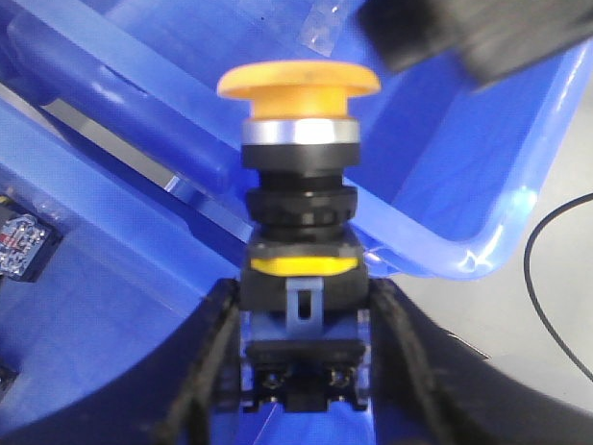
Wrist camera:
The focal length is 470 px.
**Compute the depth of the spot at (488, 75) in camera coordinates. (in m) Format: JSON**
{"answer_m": 0.101}

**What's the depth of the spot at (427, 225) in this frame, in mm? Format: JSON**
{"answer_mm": 256}

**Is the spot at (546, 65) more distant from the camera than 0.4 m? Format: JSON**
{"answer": false}

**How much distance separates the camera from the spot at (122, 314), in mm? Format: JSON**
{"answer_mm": 305}

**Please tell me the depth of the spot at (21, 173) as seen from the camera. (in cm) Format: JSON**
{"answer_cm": 16.7}

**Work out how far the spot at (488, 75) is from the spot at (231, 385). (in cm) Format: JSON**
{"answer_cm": 8.6}

